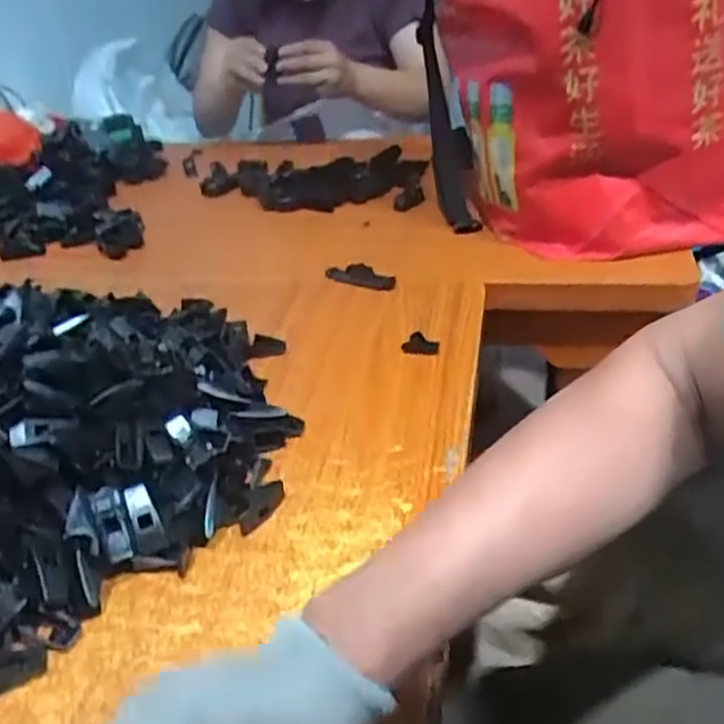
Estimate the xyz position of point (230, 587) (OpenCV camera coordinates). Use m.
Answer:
(-0.076, 0.131, 0.406)

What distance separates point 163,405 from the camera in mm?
485

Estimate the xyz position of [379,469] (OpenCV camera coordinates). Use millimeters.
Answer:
(12, 73, 476)

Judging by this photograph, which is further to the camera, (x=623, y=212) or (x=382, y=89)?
(x=382, y=89)

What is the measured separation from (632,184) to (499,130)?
142 mm

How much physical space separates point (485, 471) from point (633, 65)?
469mm

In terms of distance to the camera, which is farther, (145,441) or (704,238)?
(704,238)

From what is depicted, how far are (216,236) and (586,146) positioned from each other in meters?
0.43

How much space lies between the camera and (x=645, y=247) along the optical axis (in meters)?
0.70

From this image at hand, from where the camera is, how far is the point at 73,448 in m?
0.42

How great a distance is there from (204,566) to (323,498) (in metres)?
0.09

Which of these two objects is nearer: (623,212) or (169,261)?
(623,212)

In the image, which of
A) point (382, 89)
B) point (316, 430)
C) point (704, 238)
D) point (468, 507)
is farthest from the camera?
point (382, 89)

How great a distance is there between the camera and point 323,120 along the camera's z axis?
1196mm

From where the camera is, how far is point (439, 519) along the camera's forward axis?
1.048 feet

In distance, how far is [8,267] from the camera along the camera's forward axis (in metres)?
0.83

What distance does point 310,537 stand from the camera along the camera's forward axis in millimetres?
432

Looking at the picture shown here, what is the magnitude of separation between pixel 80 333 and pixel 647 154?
1.735 feet

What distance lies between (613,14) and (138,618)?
1.961ft

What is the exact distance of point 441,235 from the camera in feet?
2.60

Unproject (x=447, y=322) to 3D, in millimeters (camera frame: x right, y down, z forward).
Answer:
(79, -37, 643)

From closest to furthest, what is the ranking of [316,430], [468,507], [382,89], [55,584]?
[468,507] → [55,584] → [316,430] → [382,89]

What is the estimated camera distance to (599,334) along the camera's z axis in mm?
702
